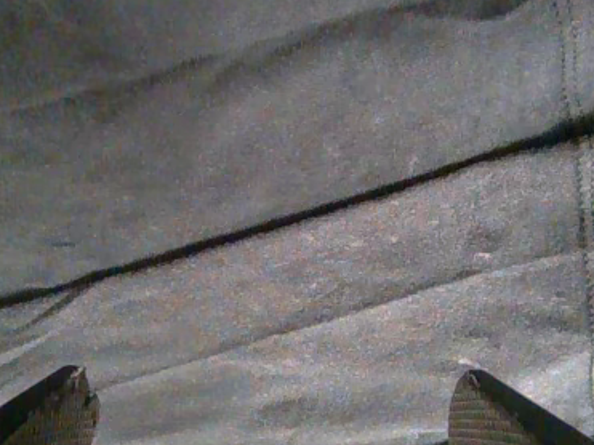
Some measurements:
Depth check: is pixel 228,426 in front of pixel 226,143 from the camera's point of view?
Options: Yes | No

No

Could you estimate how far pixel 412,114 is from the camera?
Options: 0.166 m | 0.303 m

0.166 m

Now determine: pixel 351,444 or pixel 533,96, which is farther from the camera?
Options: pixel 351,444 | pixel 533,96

pixel 351,444

